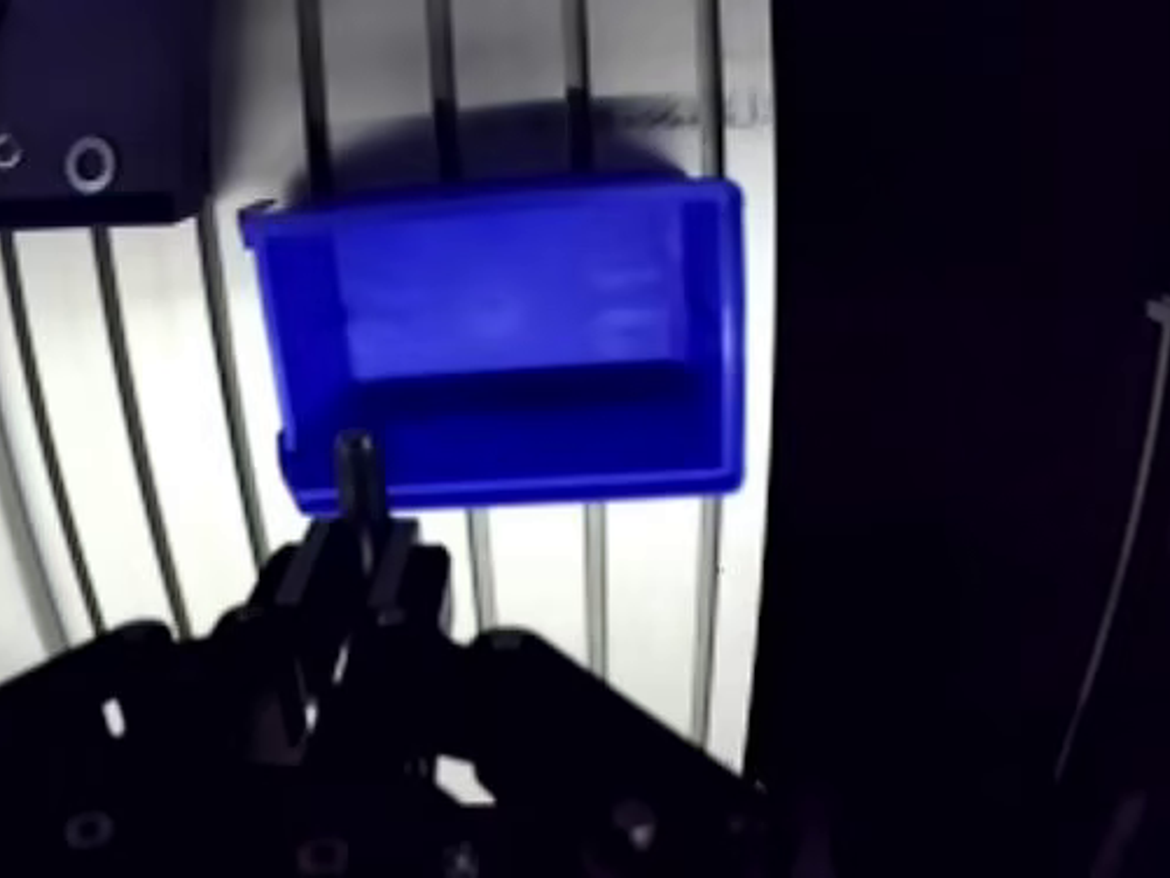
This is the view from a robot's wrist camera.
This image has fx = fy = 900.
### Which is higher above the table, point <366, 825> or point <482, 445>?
point <366, 825>

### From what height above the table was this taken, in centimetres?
34.3

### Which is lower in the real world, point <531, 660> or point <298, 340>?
point <298, 340>

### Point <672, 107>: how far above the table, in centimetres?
0.0

